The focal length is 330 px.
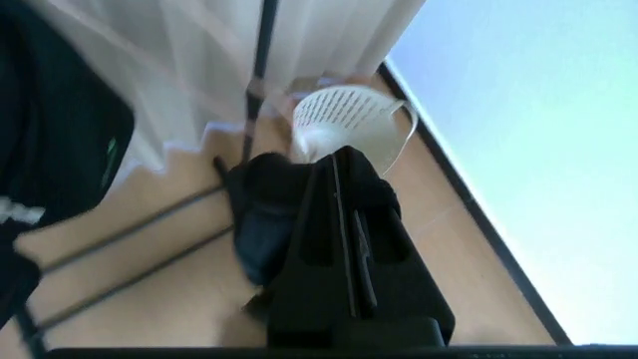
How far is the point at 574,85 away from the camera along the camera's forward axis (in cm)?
99.7

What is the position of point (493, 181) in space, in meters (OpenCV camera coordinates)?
(0.771, 0.007, 1.385)

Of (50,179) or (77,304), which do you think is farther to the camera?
(77,304)

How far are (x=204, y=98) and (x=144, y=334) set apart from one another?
2.760 ft

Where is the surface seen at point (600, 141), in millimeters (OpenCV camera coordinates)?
(886, -122, 990)

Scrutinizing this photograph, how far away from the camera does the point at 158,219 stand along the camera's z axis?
1.237m

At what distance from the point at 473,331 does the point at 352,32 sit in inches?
51.46

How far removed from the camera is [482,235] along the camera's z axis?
59.93 inches

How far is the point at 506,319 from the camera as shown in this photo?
139.3 cm

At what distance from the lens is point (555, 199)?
1183mm

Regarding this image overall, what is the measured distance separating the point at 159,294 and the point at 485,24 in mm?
1521

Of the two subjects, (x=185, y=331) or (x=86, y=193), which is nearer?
(x=86, y=193)

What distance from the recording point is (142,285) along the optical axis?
3.766 ft

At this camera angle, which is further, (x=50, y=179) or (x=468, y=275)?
(x=468, y=275)

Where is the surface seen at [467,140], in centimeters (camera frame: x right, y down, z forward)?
(67.0, -17.7, 142.0)

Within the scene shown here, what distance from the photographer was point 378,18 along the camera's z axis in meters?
1.214

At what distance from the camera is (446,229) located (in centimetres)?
149.0

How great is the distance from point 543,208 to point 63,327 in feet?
5.759

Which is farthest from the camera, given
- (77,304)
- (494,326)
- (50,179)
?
(494,326)

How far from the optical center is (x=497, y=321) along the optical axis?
4.528ft

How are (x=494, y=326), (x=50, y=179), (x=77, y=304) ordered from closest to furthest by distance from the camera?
1. (x=50, y=179)
2. (x=77, y=304)
3. (x=494, y=326)

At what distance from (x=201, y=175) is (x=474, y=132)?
3.809 feet

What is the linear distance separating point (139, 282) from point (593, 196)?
158.9 centimetres
